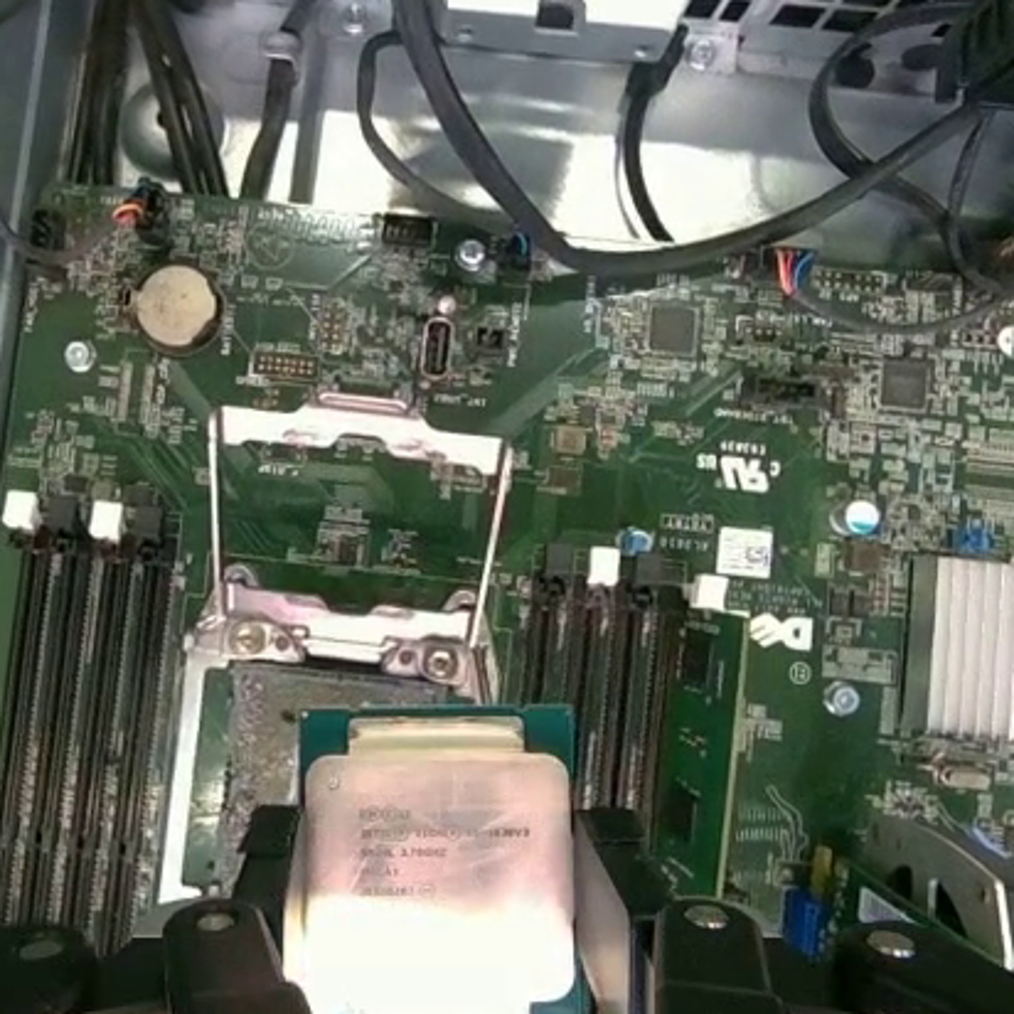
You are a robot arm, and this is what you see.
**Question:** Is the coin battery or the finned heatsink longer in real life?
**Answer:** The finned heatsink.

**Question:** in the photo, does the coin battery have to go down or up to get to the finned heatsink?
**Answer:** Down.

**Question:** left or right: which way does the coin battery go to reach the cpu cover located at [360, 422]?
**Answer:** Right.

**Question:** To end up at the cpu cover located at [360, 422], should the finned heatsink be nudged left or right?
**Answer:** Left.

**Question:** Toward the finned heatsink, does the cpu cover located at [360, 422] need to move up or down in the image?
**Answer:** Down.

